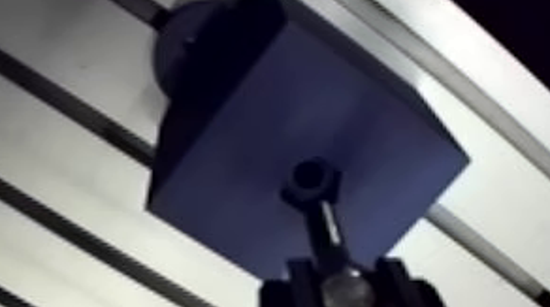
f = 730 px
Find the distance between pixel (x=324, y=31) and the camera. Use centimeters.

It's roughly 23.3 centimeters from the lens.

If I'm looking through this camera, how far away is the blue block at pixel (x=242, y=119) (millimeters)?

That's 213 millimeters.

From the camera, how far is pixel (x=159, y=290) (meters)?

It's about 0.322 meters away.

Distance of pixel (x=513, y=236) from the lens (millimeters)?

Depth: 320 millimeters.

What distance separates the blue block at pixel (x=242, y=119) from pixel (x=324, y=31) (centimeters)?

The distance is about 4.4 centimeters.

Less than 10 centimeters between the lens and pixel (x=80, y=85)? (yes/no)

no

